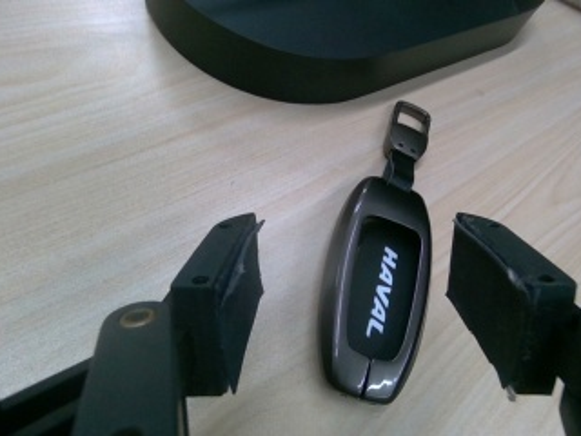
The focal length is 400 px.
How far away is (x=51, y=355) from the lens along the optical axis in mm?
125

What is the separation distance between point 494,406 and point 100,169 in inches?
7.02

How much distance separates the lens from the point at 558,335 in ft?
0.223

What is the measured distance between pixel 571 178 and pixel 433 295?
0.133 metres

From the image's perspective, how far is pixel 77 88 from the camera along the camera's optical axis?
6.79 inches

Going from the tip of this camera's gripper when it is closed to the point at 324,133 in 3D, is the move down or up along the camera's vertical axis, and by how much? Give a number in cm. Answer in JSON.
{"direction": "up", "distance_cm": 4.9}

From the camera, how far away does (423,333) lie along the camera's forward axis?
154mm

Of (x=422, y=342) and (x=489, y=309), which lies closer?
(x=489, y=309)

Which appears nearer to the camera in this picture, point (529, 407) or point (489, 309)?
point (489, 309)

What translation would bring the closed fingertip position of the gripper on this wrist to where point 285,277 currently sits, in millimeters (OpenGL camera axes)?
(-19, -15, -41)

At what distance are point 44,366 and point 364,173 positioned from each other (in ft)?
0.468

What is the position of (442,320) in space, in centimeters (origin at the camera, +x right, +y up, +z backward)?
(6.3, -4.3, -15.9)

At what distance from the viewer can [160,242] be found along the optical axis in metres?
0.149

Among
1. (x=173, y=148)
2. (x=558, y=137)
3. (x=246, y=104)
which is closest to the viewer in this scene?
(x=173, y=148)

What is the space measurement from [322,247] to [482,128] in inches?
5.29

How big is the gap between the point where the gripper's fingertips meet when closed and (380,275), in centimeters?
4.1

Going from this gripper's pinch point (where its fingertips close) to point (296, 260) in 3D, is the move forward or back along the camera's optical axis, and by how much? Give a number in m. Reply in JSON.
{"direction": "forward", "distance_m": 0.045}

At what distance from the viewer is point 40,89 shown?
16.8 centimetres

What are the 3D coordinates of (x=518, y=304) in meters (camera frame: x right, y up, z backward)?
(0.042, -0.016, -0.070)

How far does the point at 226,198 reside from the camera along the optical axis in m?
0.164

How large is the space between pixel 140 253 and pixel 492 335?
117 mm

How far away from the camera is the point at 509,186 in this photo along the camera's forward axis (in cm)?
20.6

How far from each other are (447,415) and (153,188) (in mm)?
141

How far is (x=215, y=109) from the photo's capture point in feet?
0.604

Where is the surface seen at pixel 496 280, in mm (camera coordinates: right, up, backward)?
(42, -13, -78)

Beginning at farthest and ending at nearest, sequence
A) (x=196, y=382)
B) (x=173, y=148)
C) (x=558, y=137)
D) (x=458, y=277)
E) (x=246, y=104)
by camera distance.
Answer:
(x=558, y=137)
(x=246, y=104)
(x=173, y=148)
(x=458, y=277)
(x=196, y=382)

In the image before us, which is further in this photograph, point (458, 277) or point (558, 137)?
point (558, 137)
